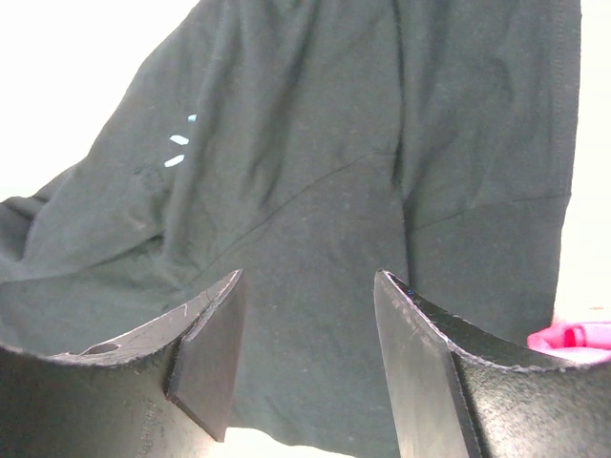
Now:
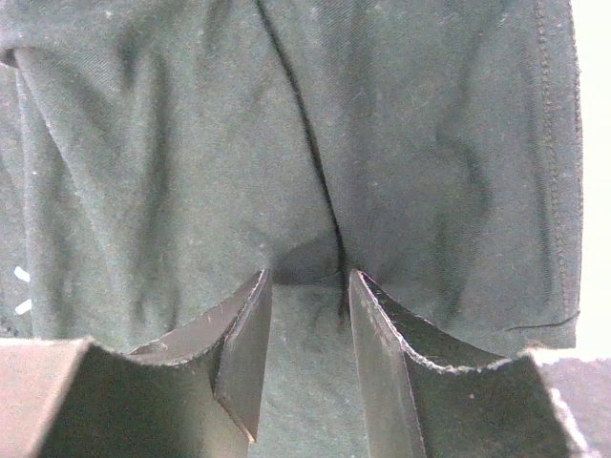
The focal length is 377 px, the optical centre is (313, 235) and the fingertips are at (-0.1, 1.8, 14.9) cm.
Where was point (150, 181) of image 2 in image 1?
[290, 72]
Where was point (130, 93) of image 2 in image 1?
[295, 9]
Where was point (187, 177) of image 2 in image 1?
[312, 78]
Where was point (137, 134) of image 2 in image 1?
[293, 36]
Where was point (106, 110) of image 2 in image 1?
[278, 18]
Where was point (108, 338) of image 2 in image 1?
[219, 200]
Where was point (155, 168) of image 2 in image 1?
[295, 63]
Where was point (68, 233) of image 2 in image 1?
[223, 106]
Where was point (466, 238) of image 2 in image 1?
[494, 131]
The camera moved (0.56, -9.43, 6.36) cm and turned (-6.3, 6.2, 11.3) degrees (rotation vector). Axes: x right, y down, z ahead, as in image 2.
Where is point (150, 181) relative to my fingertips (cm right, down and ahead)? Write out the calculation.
In image 1: (290, 72)
Lens distortion: small
With the camera's turn undone = (290, 72) rotated by (6.3, -6.2, -11.3) degrees = (208, 29)
Parallax in y = 29 - 181 = -152 px
Pixels from centre = 29 - 235 = -206 px
Depth = (focal length * move down - pixels from centre * move ahead) / parallax = (377 * (-9.43) - (-206) * 6.36) / (-152) = (-3555.11 - (-1310.16)) / (-152) = -2244.95 / (-152) = 14.8 cm
Right of the camera = (x - centre x) * depth / focal length = (150 - 313) * 14.8 / 377 = -6.4 cm
Down from the camera = (y - centre y) * depth / focal length = (181 - 235) * 14.8 / 377 = -2.1 cm
Offset = (right, down, depth) - fingertips = (-6.4, -2.1, 14.8) - (-0.1, 1.8, 14.9) = (-6.3, -3.9, -0.1) cm
Between the fingers? no
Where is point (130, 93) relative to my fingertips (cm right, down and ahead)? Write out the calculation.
In image 1: (295, 9)
Lens distortion: small
With the camera's turn undone = (295, 9) rotated by (6.3, -6.2, -11.3) degrees = (198, -43)
Parallax in y = -43 - 93 = -136 px
Pixels from centre = -43 - 235 = -278 px
Depth = (focal length * move down - pixels from centre * move ahead) / parallax = (377 * (-9.43) - (-278) * 6.36) / (-136) = (-3555.11 - (-1768.08)) / (-136) = -1787.03 / (-136) = 13.1 cm
Right of the camera = (x - centre x) * depth / focal length = (130 - 313) * 13.1 / 377 = -6.4 cm
Down from the camera = (y - centre y) * depth / focal length = (93 - 235) * 13.1 / 377 = -4.9 cm
Offset = (right, down, depth) - fingertips = (-6.4, -4.9, 13.1) - (-0.1, 1.8, 14.9) = (-6.3, -6.7, -1.8) cm
Between the fingers? no
